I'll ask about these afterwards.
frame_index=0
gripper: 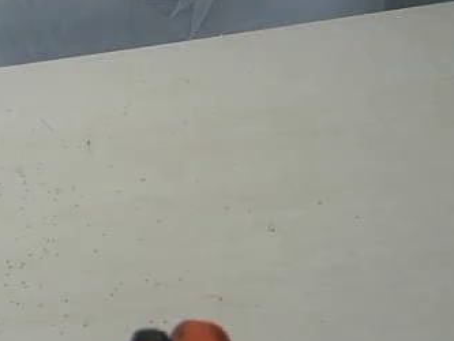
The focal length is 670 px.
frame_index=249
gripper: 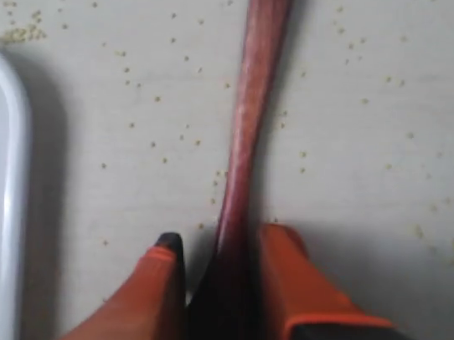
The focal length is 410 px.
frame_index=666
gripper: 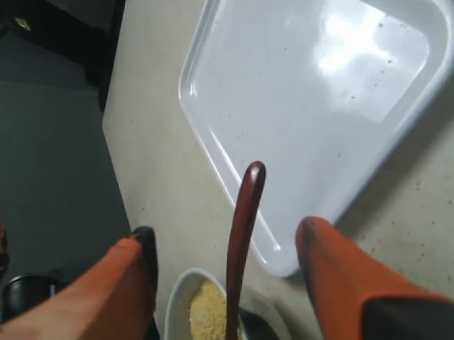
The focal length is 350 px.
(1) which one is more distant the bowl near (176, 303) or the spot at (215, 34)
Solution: the spot at (215, 34)
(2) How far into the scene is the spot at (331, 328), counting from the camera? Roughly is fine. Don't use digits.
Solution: ten centimetres
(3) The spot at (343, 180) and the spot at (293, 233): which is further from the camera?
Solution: the spot at (293, 233)
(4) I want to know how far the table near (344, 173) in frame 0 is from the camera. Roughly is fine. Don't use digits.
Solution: forty-six centimetres
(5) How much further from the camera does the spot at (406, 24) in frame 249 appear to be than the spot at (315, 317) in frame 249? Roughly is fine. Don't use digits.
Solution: five centimetres
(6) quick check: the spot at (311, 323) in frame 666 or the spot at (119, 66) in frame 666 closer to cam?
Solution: the spot at (311, 323) in frame 666
